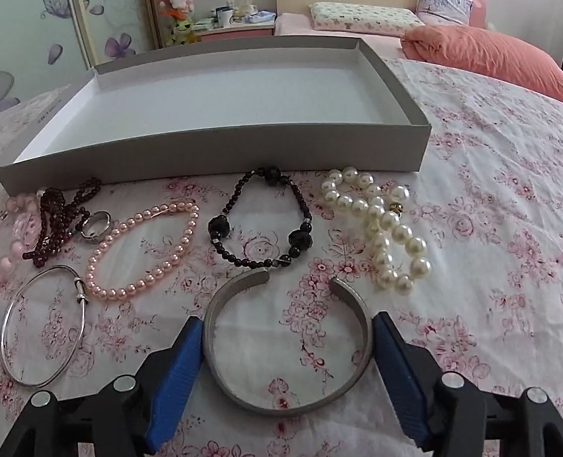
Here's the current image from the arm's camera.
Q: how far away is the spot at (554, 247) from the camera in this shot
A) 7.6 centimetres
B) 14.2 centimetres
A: B) 14.2 centimetres
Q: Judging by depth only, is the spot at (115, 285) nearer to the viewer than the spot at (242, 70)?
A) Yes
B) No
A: A) Yes
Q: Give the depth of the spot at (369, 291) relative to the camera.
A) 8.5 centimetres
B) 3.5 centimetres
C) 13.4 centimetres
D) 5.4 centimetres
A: C) 13.4 centimetres
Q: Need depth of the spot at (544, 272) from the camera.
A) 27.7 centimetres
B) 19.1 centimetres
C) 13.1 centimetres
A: C) 13.1 centimetres
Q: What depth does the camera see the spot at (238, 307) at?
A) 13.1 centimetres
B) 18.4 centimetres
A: A) 13.1 centimetres
